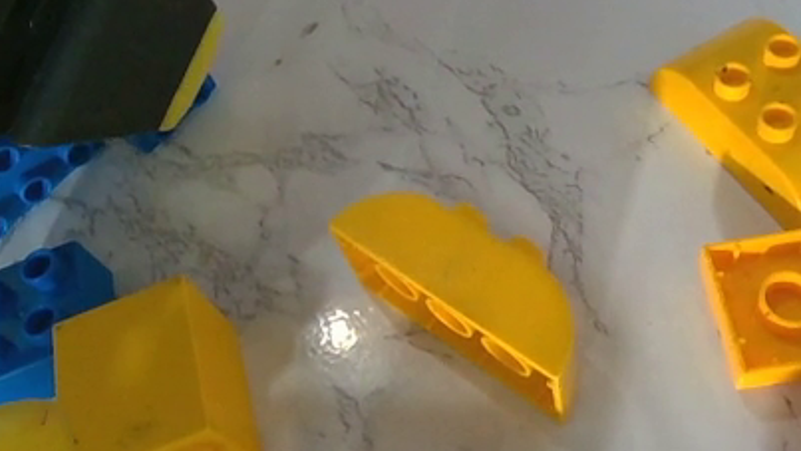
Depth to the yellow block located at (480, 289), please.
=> 16.5cm
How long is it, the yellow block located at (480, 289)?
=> 5.9cm
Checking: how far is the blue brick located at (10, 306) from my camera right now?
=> 19.4cm
